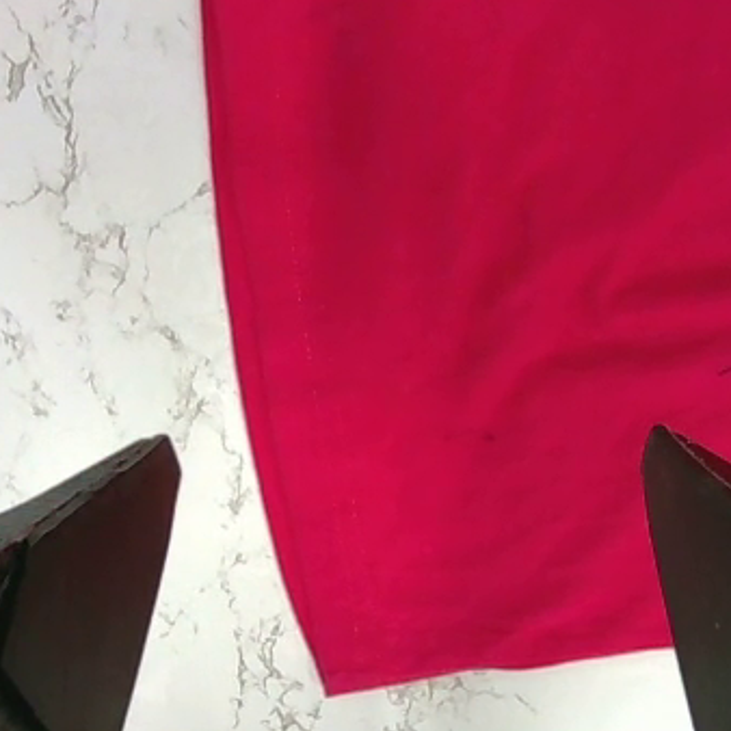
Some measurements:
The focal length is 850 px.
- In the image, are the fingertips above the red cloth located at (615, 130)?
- No.
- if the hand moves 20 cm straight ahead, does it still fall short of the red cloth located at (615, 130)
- no
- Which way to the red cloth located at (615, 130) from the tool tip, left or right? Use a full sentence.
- In the photo, the red cloth located at (615, 130) is found to the right of the gripper.
